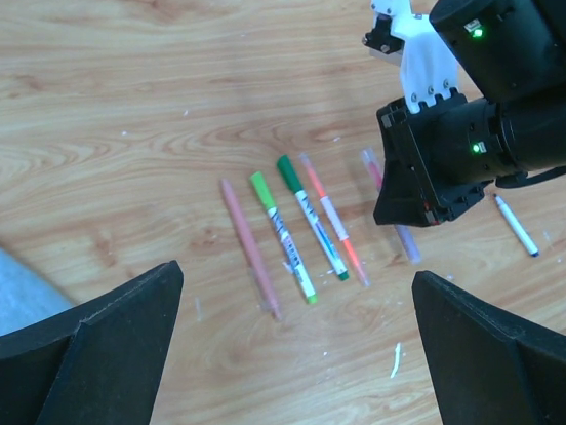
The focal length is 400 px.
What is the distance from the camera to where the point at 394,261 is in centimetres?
41.7

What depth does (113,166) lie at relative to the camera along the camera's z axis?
15.02 inches

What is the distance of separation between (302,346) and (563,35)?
29.8 centimetres

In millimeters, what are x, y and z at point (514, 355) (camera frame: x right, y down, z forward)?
(45, 28, 74)

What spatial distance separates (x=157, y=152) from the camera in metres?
0.40

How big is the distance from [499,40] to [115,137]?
334 mm

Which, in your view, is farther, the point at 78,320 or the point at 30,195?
the point at 30,195

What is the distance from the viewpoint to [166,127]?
16.07 inches

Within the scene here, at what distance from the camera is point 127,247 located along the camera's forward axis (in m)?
0.36

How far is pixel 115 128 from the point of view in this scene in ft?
1.30

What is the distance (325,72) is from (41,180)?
0.32 m

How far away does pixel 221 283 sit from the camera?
14.50 inches

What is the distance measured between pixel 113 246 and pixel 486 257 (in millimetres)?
393

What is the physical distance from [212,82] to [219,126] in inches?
2.14

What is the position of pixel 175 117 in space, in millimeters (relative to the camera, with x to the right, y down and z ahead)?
(-109, -96, 414)

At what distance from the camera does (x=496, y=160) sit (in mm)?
250

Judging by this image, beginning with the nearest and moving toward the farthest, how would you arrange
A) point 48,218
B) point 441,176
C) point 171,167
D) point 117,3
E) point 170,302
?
point 170,302, point 441,176, point 48,218, point 171,167, point 117,3

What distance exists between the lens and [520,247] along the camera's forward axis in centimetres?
46.2

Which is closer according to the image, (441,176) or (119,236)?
(441,176)

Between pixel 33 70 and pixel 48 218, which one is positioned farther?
pixel 33 70

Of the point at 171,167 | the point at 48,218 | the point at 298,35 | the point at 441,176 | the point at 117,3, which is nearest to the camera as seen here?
the point at 441,176

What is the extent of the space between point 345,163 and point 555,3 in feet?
0.90

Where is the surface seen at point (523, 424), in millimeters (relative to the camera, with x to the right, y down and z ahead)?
(45, 39, 71)
